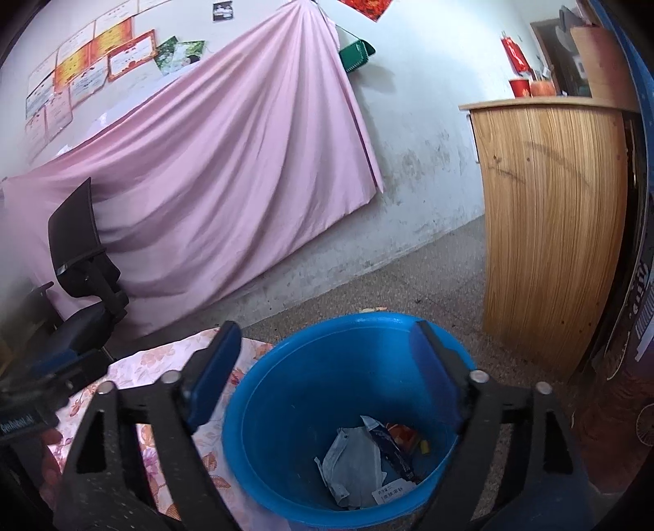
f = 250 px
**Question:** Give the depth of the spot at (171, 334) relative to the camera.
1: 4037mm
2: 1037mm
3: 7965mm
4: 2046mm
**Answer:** 2

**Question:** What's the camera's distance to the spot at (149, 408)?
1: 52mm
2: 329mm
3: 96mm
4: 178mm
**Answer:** 1

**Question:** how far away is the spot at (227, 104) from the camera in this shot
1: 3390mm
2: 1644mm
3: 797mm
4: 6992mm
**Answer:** 3

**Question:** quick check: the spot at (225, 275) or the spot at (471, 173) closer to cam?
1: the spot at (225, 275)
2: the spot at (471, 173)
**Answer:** 1

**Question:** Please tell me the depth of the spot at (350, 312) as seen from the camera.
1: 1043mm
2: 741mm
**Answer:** 1

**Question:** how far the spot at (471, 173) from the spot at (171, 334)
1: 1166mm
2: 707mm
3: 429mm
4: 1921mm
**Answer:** 4

